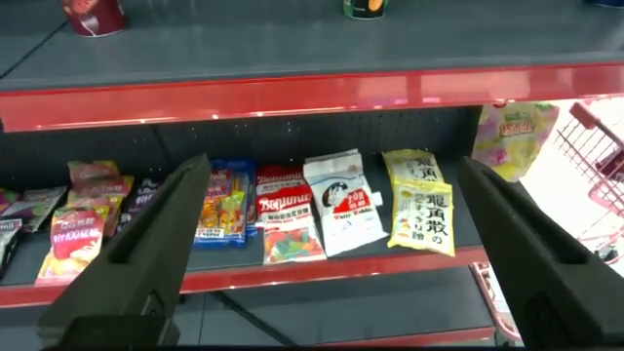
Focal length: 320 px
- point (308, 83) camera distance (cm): 34.3
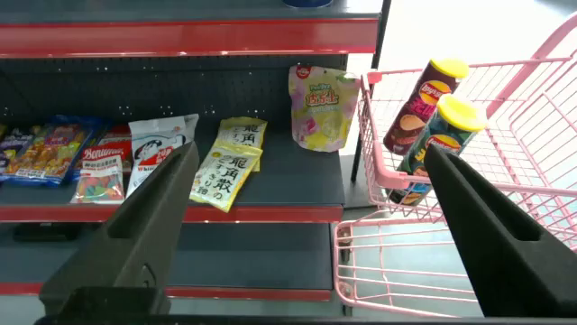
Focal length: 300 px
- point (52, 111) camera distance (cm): 85.4
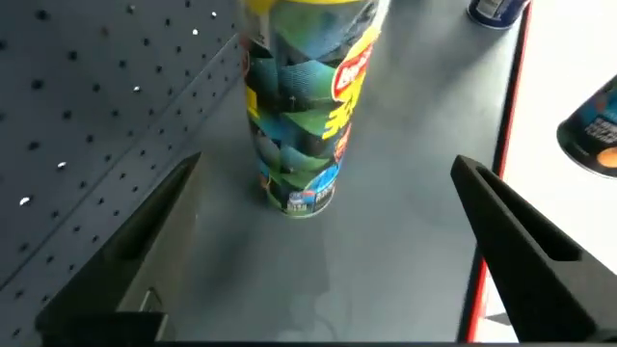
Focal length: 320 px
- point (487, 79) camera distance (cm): 37.1
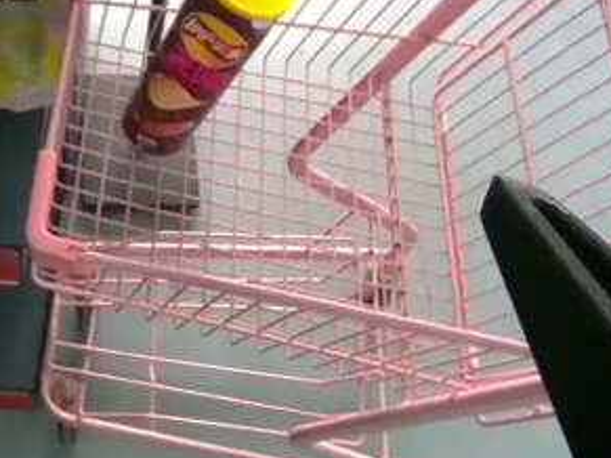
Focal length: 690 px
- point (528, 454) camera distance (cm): 133.7
